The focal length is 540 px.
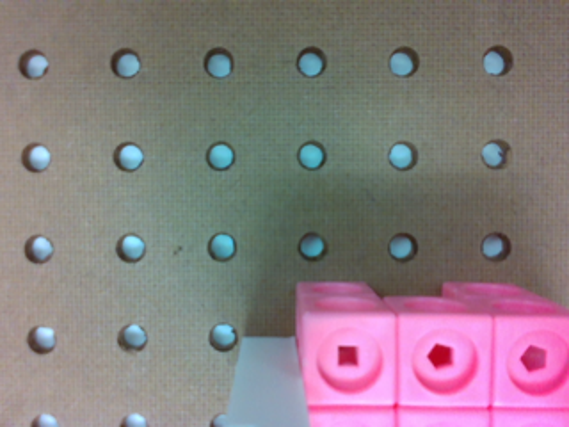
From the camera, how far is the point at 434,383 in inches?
4.49

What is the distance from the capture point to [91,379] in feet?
0.502

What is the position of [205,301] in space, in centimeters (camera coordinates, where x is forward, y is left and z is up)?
(15.2, 2.2, -2.5)

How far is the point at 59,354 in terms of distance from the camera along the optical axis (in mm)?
153

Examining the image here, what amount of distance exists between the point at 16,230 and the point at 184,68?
0.064m

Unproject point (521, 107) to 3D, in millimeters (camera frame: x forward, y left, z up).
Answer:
(149, -64, 28)

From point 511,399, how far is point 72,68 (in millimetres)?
135

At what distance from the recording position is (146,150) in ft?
0.493

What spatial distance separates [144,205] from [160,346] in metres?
0.039

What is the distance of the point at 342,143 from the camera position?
0.150 meters

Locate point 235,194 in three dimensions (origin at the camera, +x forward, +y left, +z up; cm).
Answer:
(15.1, 1.4, 0.5)

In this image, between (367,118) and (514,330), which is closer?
(514,330)

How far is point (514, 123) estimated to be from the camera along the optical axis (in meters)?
0.149

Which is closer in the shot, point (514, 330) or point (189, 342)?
point (514, 330)

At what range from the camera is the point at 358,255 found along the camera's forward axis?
15.1 cm

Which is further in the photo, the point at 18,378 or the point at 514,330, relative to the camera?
the point at 18,378

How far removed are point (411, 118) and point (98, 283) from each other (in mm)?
97

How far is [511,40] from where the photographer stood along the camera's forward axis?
14.9 cm

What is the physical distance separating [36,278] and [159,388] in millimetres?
46

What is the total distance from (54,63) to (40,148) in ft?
0.077

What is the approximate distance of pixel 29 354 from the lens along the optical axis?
0.153 m
